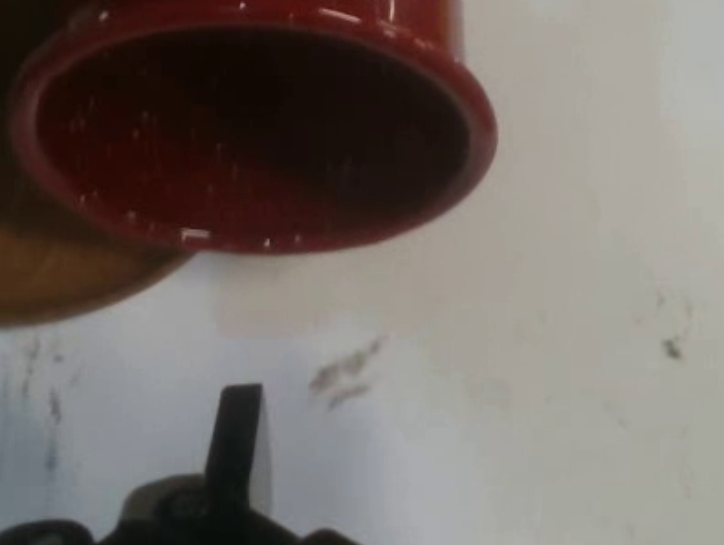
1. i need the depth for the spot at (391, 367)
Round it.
The spot at (391, 367) is at a depth of 30 centimeters.
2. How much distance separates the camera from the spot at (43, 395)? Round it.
The spot at (43, 395) has a depth from the camera of 27 centimeters.
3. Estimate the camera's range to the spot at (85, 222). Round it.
The camera sees the spot at (85, 222) at a depth of 28 centimeters.
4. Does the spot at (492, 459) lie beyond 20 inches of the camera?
no
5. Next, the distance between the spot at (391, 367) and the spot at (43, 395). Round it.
The segment joining the spot at (391, 367) and the spot at (43, 395) has a length of 9 centimeters.
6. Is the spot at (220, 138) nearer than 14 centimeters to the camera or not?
no
